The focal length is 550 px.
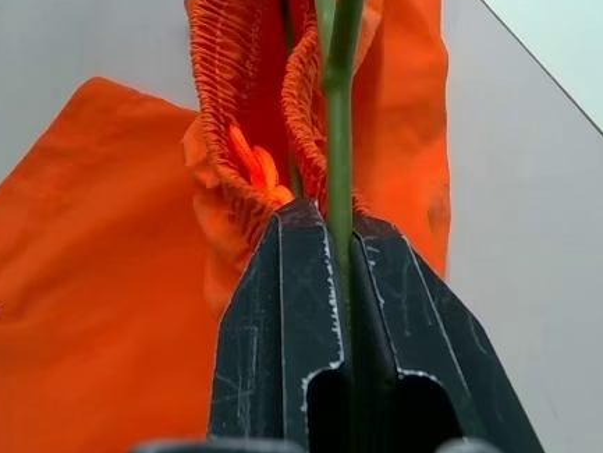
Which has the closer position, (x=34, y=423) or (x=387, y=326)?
(x=387, y=326)

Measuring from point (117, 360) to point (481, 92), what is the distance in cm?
25.9

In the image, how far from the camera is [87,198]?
274 mm

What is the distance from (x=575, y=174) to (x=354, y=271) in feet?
0.958

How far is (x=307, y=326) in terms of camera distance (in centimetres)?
6.3

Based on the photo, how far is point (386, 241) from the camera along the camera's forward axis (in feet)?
0.253

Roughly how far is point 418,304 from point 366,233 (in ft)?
0.048

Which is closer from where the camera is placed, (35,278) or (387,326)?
(387,326)

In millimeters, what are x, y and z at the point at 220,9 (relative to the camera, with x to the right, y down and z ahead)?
(-21, -58, 142)

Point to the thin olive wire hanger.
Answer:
[339, 35]

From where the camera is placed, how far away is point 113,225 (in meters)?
0.269

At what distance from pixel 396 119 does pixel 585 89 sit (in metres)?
0.150

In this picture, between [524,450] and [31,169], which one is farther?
[31,169]

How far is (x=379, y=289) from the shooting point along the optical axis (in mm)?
69

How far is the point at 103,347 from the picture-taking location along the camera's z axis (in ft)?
0.803

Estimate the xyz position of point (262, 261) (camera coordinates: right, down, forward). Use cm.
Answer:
(-0.5, 0.5, 7.5)

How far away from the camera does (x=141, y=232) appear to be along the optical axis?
0.270 m

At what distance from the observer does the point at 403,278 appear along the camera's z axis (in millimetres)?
71
